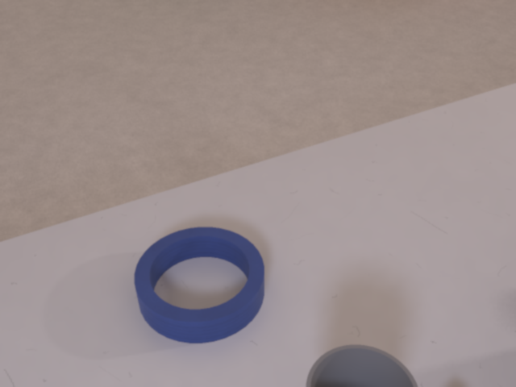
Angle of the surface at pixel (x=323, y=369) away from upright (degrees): 5 degrees
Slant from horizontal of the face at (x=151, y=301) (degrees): 0 degrees
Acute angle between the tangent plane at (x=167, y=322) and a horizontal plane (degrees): 90 degrees
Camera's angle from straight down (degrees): 52 degrees
